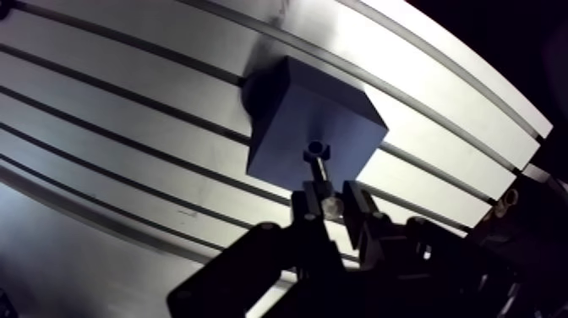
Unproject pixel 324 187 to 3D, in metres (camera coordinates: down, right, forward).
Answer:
(0.014, 0.029, 0.174)

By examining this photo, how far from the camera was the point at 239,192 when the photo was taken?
328 millimetres

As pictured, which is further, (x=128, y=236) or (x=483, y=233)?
(x=483, y=233)

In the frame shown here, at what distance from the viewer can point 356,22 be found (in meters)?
0.233

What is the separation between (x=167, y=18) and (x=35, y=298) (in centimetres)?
59.9

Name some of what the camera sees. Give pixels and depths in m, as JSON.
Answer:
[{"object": "blue block", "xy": [287, 127], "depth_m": 0.207}]

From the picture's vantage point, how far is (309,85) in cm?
20.5

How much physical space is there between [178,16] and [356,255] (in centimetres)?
32.9

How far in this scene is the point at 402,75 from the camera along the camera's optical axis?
0.838 ft

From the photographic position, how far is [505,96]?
25.9 cm

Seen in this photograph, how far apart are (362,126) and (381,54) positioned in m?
0.083

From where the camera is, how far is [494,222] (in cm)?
163.3

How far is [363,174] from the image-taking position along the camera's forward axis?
0.312 metres

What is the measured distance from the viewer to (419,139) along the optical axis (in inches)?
11.36

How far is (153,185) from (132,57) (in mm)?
137

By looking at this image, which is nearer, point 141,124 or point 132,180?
point 141,124

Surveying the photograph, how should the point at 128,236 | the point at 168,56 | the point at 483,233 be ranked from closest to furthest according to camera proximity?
1. the point at 168,56
2. the point at 128,236
3. the point at 483,233

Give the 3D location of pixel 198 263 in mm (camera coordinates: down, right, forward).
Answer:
(126, -91, 383)
